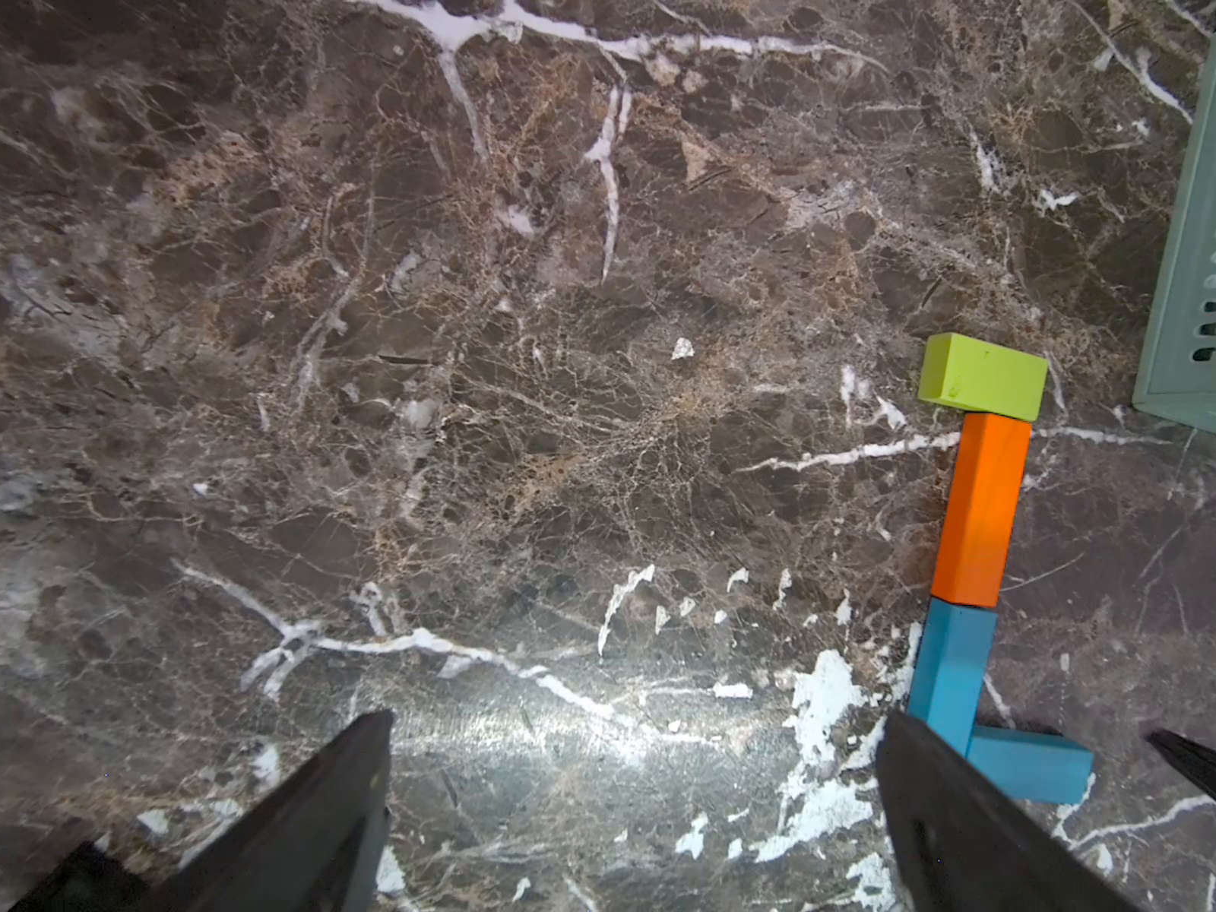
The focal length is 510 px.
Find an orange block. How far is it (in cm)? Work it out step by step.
Location: (994, 438)
Opposite edges: (962, 604), (1000, 416)
Size in the image = sqrt((1000 - 962)^2 + (604 - 416)^2) = 192 px
Actual size ≈ 9.0 cm
Depth = focal length * actual size / size in the image = 510 * 9.0 / 192 = 23.9 cm
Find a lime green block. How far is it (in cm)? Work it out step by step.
Location: (979, 375)
Opposite edges: (923, 363), (1042, 390)
Size in the image = sqrt((1042 - 923)^2 + (390 - 363)^2) = 122 px
Actual size ≈ 6.3 cm
Depth = focal length * actual size / size in the image = 510 * 6.3 / 122 = 26.3 cm
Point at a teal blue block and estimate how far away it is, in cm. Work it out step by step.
Location: (958, 634)
Opposite edges: (914, 667), (982, 684)
Size in the image = sqrt((982 - 914)^2 + (684 - 667)^2) = 70 px
Actual size ≈ 3.5 cm
Depth = focal length * actual size / size in the image = 510 * 3.5 / 70 = 25.5 cm
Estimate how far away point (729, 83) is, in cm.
21.8
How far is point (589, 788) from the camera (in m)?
0.229
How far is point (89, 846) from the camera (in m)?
0.183
